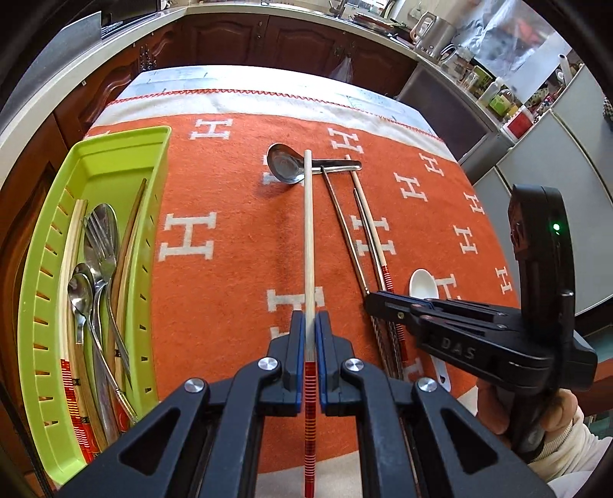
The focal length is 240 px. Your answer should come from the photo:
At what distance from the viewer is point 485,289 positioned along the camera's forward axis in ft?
0.84

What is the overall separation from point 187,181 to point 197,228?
0.06 meters

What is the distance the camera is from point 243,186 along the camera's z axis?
21.1cm

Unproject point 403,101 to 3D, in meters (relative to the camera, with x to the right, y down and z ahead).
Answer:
(0.498, -0.804, 0.920)

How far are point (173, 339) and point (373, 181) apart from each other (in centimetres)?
26.6

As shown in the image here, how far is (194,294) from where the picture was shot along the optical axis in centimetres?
16.0

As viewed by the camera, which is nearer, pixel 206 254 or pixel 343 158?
pixel 206 254

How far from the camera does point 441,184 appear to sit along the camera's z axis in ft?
1.06

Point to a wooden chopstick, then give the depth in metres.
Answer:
(308, 230), 0.146 metres

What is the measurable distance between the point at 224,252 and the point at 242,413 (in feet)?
0.47

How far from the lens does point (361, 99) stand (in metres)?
0.39

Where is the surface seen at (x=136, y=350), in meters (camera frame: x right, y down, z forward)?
(-0.094, 0.051, 0.100)

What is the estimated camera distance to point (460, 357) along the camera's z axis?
3.75 inches

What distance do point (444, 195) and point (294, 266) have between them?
27.8 centimetres

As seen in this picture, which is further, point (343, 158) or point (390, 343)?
point (343, 158)

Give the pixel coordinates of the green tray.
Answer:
(111, 161)

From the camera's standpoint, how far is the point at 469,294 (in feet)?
0.79

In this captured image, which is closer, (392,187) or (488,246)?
(392,187)

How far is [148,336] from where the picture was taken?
0.424 ft
